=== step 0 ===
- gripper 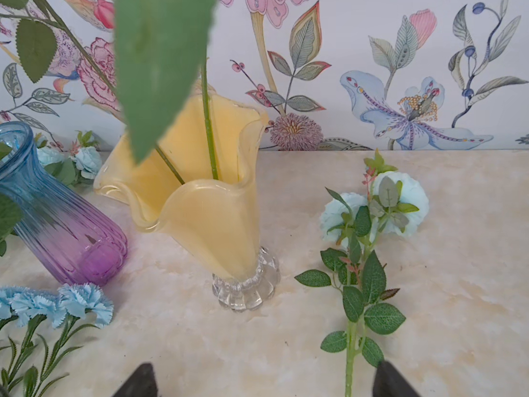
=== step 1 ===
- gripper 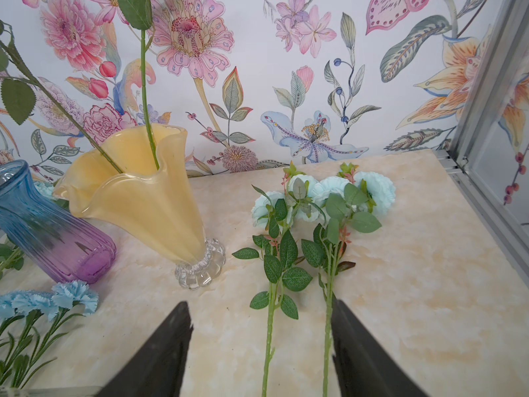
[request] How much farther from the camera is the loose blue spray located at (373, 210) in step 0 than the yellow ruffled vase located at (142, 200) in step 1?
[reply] 17.6 centimeters
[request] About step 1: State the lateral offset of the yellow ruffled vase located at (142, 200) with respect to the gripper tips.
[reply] Left: 12.2 centimeters
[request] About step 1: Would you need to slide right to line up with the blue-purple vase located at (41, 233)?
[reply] No
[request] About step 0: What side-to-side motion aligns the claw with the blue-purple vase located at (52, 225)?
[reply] Left: 26.6 centimeters
